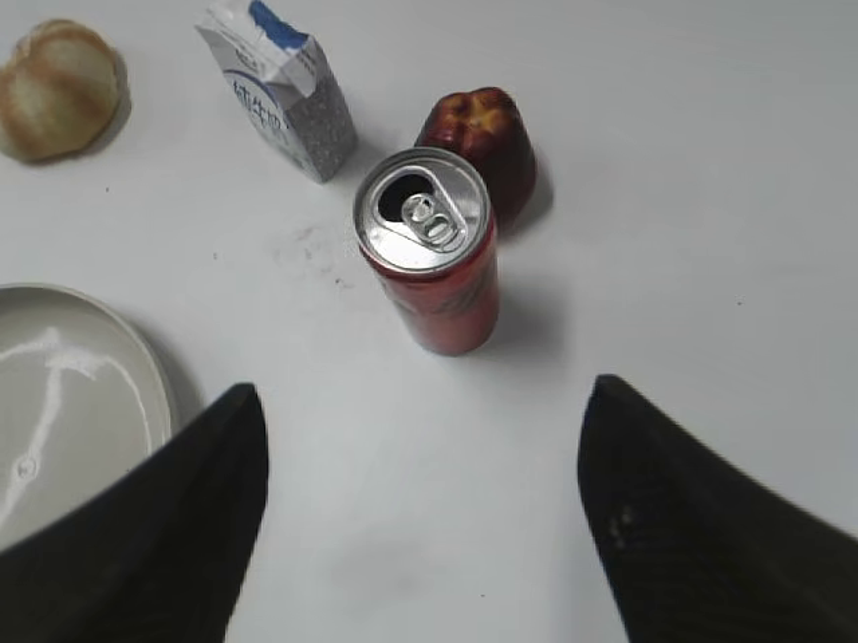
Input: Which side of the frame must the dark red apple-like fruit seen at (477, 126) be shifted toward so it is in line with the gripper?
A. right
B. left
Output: B. left
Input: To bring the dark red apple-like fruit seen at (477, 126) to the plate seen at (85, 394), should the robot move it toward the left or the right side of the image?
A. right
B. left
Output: B. left
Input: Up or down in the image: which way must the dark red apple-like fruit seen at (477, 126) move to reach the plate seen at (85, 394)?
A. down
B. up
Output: A. down
